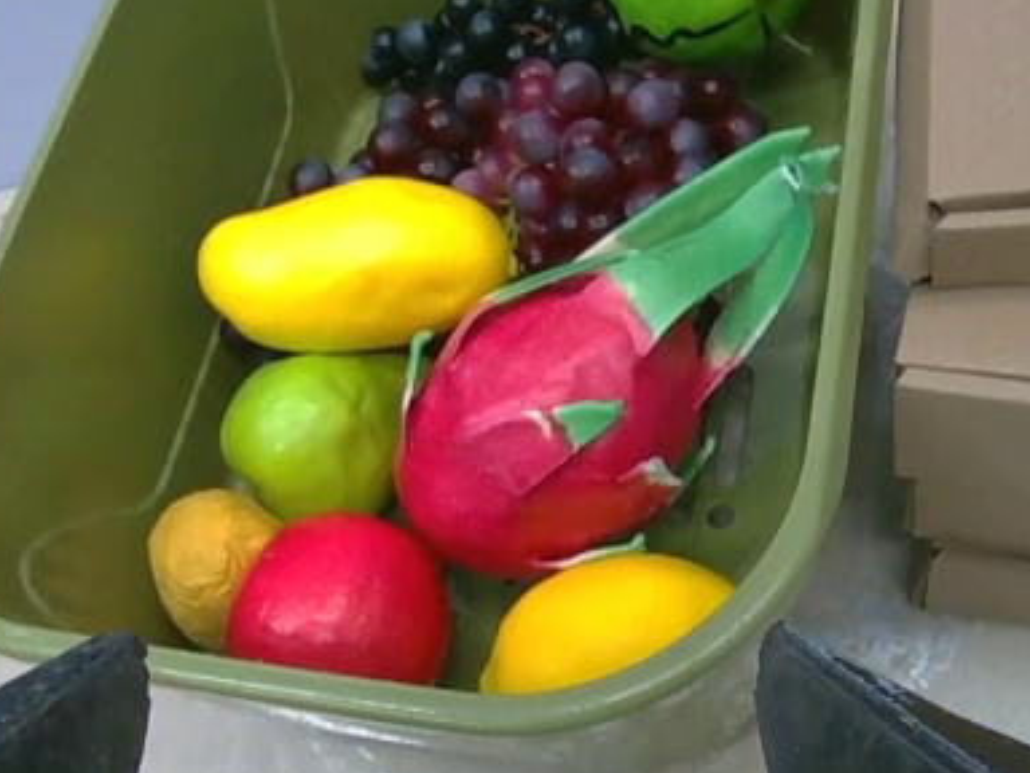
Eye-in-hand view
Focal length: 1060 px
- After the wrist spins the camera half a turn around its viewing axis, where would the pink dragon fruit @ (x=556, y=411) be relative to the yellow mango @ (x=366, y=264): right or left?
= left
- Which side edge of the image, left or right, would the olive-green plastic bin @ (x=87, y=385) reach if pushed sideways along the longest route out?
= right
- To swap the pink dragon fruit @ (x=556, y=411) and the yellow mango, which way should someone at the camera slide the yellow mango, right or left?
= right
